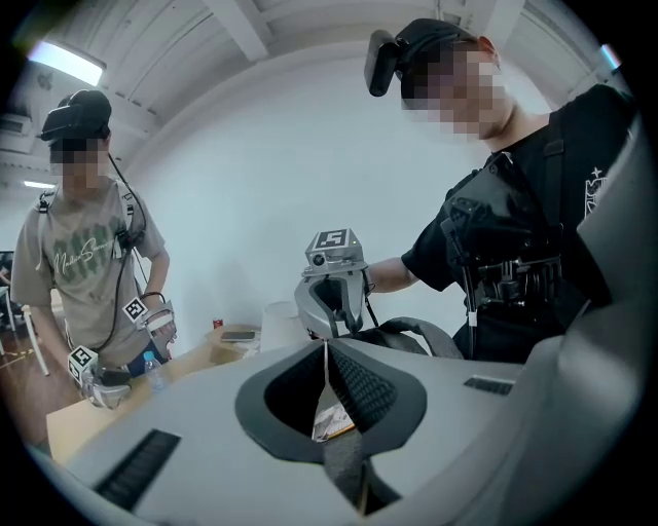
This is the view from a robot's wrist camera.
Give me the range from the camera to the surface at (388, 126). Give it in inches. Roughly 26.1 inches
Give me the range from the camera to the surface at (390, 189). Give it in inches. Roughly 26.6 inches
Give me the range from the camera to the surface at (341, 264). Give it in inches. Roughly 9.2 inches
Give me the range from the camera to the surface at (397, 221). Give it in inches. Roughly 26.4 inches
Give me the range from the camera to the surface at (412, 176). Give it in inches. Roughly 25.7 inches
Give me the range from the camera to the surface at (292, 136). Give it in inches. Roughly 29.9 inches
